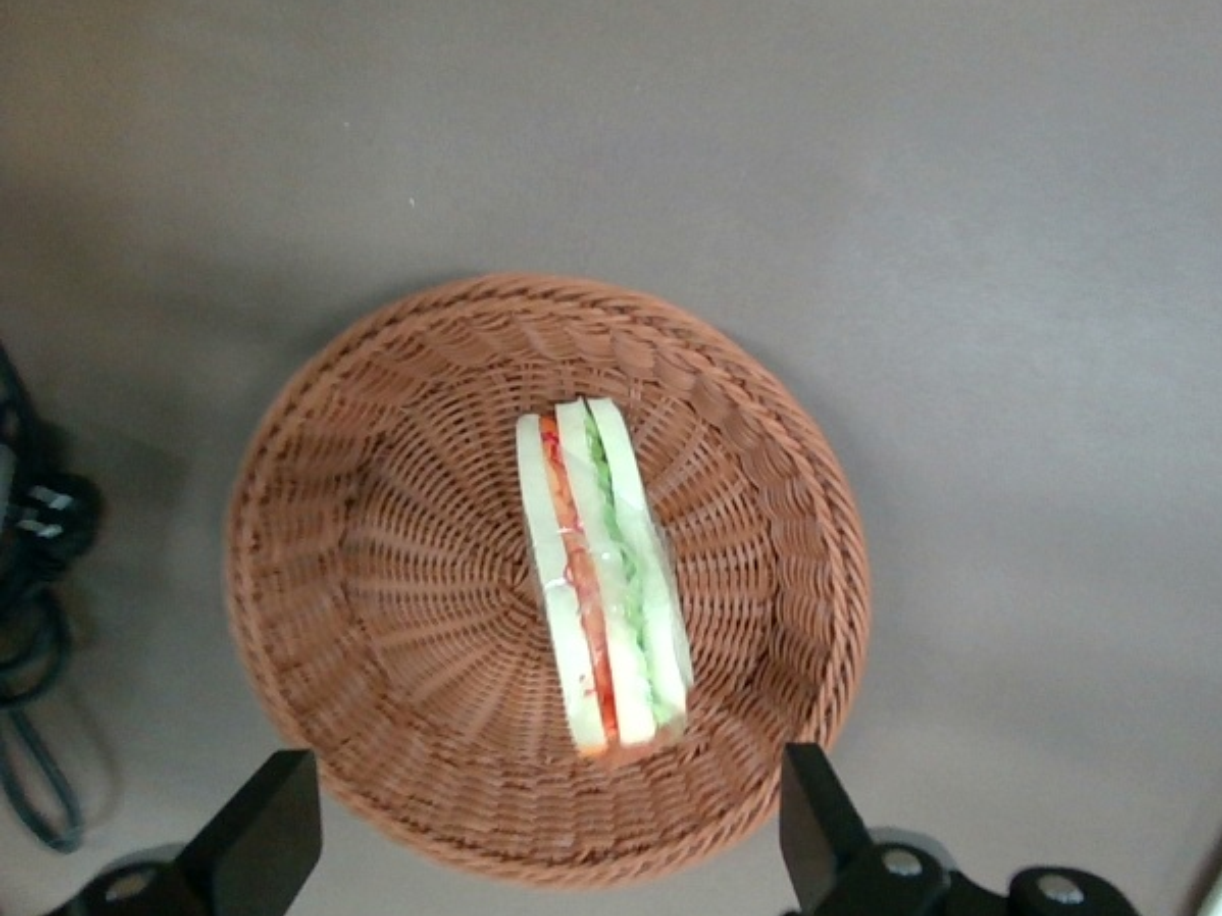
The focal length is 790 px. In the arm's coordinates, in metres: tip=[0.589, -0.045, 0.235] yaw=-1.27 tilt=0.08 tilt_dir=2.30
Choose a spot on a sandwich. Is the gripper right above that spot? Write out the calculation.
Sandwich: at (600, 604)
Spot straight below the gripper: (656, 539)
Gap right in the image ≈ -0.019 m
Gap up in the image ≈ -0.018 m
Image right, in the arm's axes = (cos(yaw), sin(yaw)) = (cos(-1.27), sin(-1.27)) = (0.296, -0.955)
Image up, in the arm's axes = (-sin(yaw), cos(yaw)) = (0.955, 0.296)
Move = gap right × image right + gap up × image up = -0.019 × (0.296, -0.955) + (-0.018) × (0.955, 0.296) = (-0.023, 0.013) m
Goal = tip + move = (0.589, -0.045) + (-0.023, 0.013) = (0.566, -0.032) m
Distance to move = √((-0.023)² + 0.013²) = 0.026 m
Lined up (within 0.02 m)? 0.026 ≥ 0.02, so no
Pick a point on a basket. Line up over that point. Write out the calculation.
Basket: at (386, 584)
Spot straight below the gripper: (656, 539)
Gap right in the image ≈ -0.142 m
Gap up in the image ≈ -0.041 m
Image right, in the arm's axes = (cos(yaw), sin(yaw)) = (cos(-1.27), sin(-1.27)) = (0.296, -0.955)
Image up, in the arm's axes = (-sin(yaw), cos(yaw)) = (0.955, 0.296)
Move = gap right × image right + gap up × image up = -0.142 × (0.296, -0.955) + (-0.041) × (0.955, 0.296) = (-0.081, 0.123) m
Goal = tip + move = (0.589, -0.045) + (-0.081, 0.123) = (0.508, 0.078) m
Distance to move = √((-0.081)² + 0.123²) = 0.147 m
Already lined up (within 0.02 m)? 0.147 ≥ 0.02, so no
